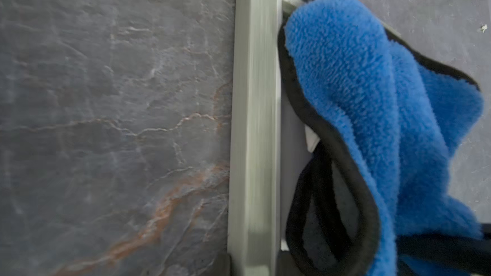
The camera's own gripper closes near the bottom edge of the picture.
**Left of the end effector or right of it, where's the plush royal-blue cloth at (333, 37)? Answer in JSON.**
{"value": "right"}

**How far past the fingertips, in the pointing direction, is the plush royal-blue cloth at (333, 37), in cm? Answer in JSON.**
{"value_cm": 4.0}

